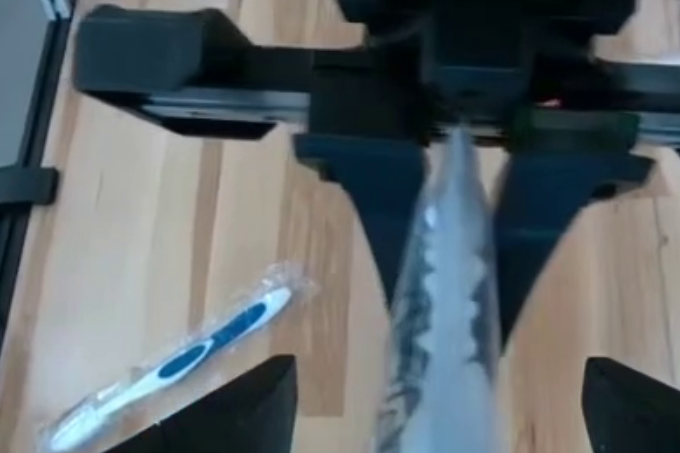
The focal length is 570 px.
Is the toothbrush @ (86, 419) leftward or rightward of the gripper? Left.
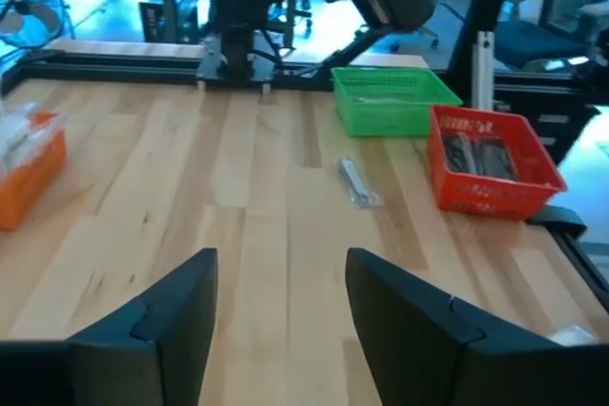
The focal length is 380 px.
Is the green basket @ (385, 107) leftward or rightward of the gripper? Right.
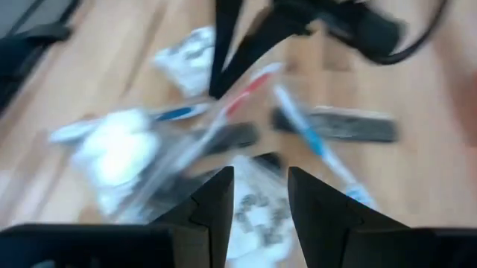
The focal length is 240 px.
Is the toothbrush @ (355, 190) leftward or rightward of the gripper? Right.
